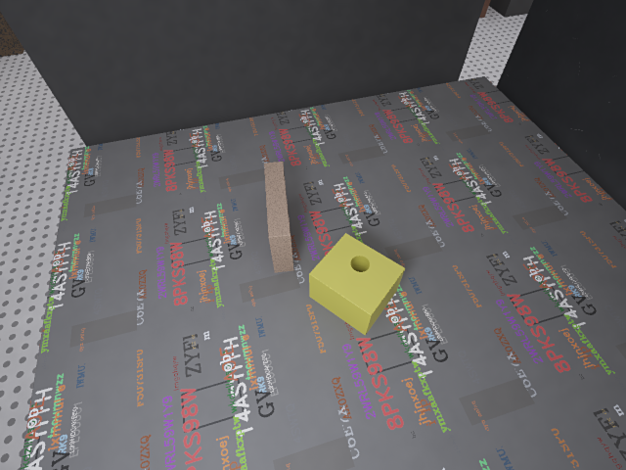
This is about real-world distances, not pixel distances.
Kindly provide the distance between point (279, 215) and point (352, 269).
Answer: 11.2 cm
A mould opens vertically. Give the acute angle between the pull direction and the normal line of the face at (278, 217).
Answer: 0°
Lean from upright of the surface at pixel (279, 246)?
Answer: 0°
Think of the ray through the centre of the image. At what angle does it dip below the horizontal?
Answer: 54°
